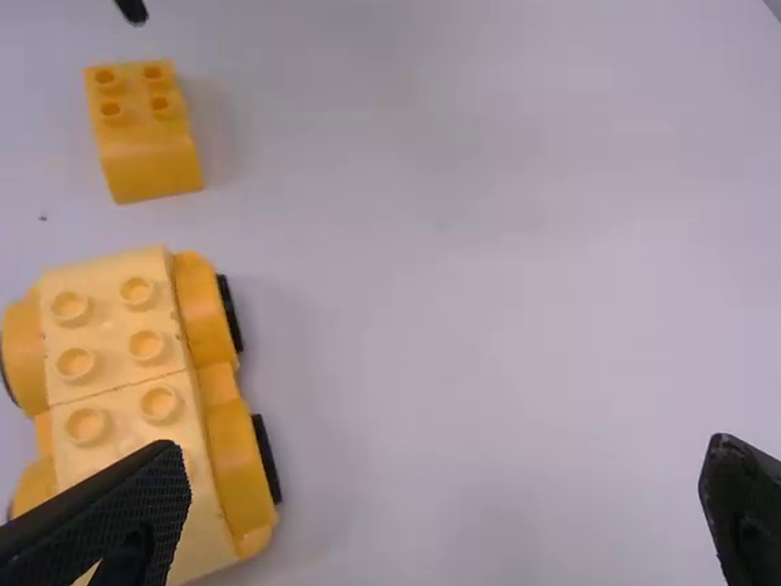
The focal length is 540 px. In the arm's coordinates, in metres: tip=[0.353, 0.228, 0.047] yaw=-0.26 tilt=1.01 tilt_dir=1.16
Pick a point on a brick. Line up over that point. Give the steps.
Brick: at (144, 142)
Where the gripper would land: (379, 519)
Offset right in the picture ≈ -0.094 m
Offset up in the picture ≈ 0.118 m
Picture right, in the arm's axes = (cos(yaw), sin(yaw)) = (cos(-0.26), sin(-0.26)) = (0.966, -0.257)
Picture up, in the arm's axes = (-sin(yaw), cos(yaw)) = (0.257, 0.966)
Move = offset right · picture right + offset up · picture up = -0.094 · (0.966, -0.257) + 0.118 · (0.257, 0.966) = (-0.060, 0.138) m
New position = tip + move = (0.353, 0.228) + (-0.060, 0.138) = (0.293, 0.366) m
Length of the move = √((-0.060)² + 0.138²) = 0.150 m
Lined up before the move (within 0.02 m)? 0.150 ≥ 0.02, so no
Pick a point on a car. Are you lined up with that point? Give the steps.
Car: at (138, 389)
Where the gripper would land: (379, 519)
Offset right in the picture ≈ -0.068 m
Offset up in the picture ≈ 0.024 m
Picture right, in the arm's axes = (cos(yaw), sin(yaw)) = (cos(-0.26), sin(-0.26)) = (0.966, -0.257)
Picture up, in the arm's axes = (-sin(yaw), cos(yaw)) = (0.257, 0.966)
Move = offset right · picture right + offset up · picture up = -0.068 · (0.966, -0.257) + 0.024 · (0.257, 0.966) = (-0.060, 0.041) m
New position = tip + move = (0.353, 0.228) + (-0.060, 0.041) = (0.293, 0.269) m
Length of the move = √((-0.060)² + 0.041²) = 0.073 m
Lined up (within 0.02 m)? 0.073 ≥ 0.02, so no
